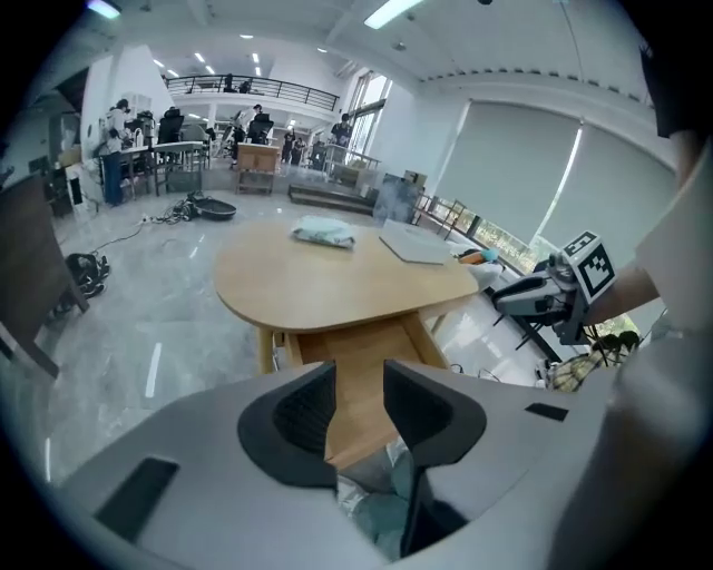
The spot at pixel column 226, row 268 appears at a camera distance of 308 millimetres.
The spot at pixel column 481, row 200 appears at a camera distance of 1948 millimetres.
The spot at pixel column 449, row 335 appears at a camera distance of 1024 millimetres.
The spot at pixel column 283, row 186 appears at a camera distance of 2734 millimetres.
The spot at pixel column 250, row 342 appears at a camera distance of 628 millimetres.
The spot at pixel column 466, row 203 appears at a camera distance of 2168 millimetres.
